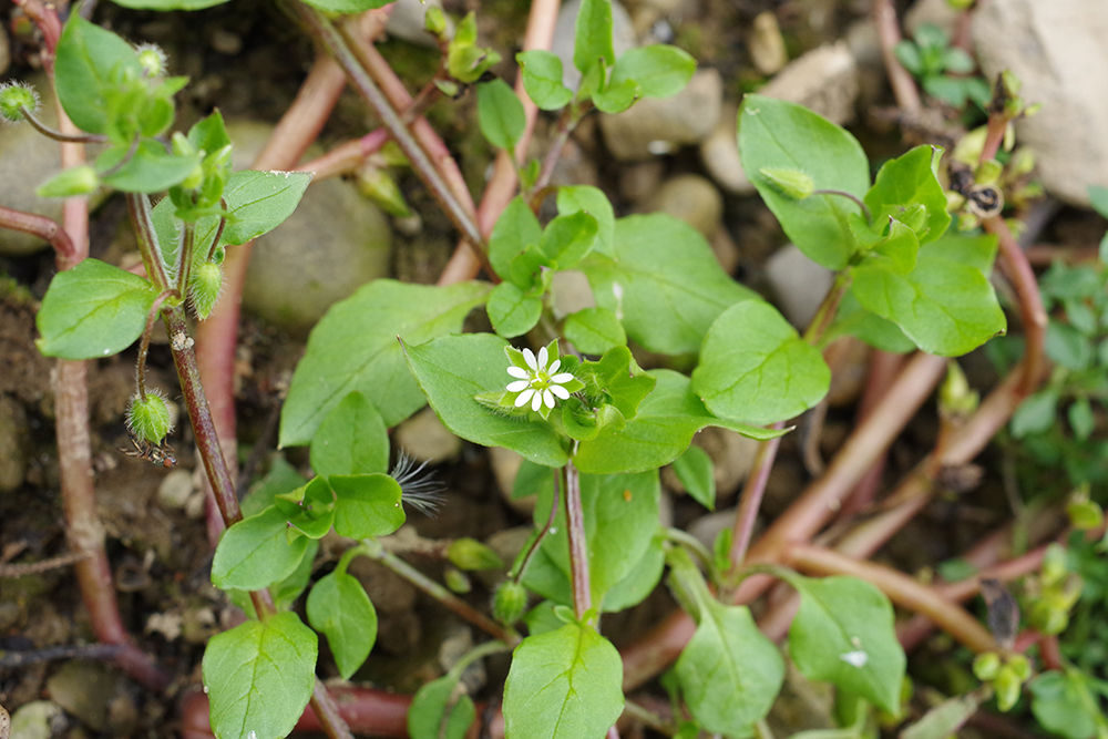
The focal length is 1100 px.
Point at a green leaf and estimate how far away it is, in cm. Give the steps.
Pixel: (371, 350)
Edges: (280, 428), (486, 284)
Span in the image = sqrt((486 - 280)^2 + (428 - 284)^2) = 251 px
Real span: about 3.4 cm
Depth = focal length * real span / span in the image = 1100 * 3.4 / 251 = 14.9 cm
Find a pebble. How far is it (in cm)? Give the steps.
Pixel: (311, 247)
Edges: (269, 125), (322, 314)
Span in the image = sqrt((322 - 269)^2 + (314 - 125)^2) = 196 px
Real span: about 3.1 cm
Depth = focal length * real span / span in the image = 1100 * 3.1 / 196 = 17.4 cm
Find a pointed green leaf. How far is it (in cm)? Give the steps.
Pixel: (656, 430)
Edges: (574, 461), (785, 432)
Span in the image = sqrt((785 - 574)^2 + (461 - 432)^2) = 213 px
Real span: about 2.5 cm
Depth = focal length * real span / span in the image = 1100 * 2.5 / 213 = 12.9 cm
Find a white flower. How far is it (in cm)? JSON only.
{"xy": [539, 380], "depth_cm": 12.5}
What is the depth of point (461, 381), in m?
0.126
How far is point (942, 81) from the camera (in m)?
0.196
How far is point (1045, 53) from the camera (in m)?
0.196
